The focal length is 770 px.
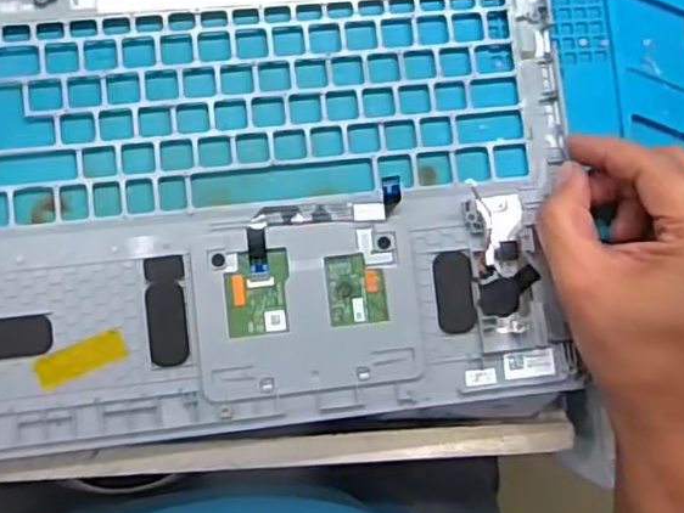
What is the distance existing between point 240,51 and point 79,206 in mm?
112

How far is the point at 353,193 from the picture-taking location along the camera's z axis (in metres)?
0.387

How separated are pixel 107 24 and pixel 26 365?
17.2cm

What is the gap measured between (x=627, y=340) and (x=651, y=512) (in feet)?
0.293

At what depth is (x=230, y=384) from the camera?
37.7 cm

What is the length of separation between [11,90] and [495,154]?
0.810 ft

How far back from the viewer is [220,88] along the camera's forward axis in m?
0.381

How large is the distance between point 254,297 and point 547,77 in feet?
0.626

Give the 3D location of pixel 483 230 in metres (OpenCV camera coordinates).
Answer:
(0.071, -0.014, 0.393)

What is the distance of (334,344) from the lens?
38.4 centimetres

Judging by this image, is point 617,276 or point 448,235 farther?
point 448,235

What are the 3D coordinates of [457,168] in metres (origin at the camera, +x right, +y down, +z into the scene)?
(0.059, -0.046, 0.399)

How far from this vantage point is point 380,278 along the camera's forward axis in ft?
1.275

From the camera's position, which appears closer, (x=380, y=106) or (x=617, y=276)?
(x=617, y=276)

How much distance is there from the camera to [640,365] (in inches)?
13.77

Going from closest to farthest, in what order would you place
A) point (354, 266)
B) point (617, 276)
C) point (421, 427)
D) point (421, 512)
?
point (617, 276)
point (354, 266)
point (421, 427)
point (421, 512)

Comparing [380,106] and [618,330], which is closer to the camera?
[618,330]

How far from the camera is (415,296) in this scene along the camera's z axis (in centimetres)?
39.1

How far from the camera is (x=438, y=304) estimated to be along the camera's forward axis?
392mm

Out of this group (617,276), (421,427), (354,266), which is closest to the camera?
(617,276)

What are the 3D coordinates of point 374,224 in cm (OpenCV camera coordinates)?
(1.6, -1.7, 38.7)

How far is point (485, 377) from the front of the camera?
0.395 m

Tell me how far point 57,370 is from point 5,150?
0.361 ft
